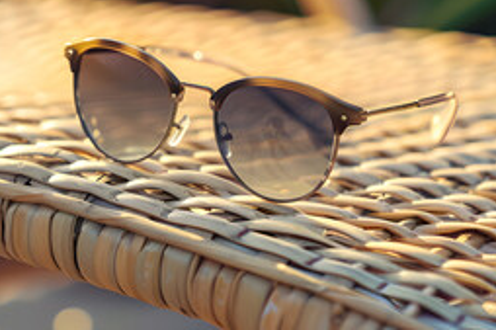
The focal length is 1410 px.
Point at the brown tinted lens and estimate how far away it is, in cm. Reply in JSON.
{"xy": [276, 141], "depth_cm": 61.6}
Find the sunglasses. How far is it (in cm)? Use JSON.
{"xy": [245, 118], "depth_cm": 61.7}
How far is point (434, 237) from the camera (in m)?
0.565
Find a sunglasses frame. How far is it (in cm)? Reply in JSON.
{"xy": [221, 94], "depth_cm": 62.4}
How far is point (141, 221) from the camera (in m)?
0.563
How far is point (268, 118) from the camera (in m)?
0.612
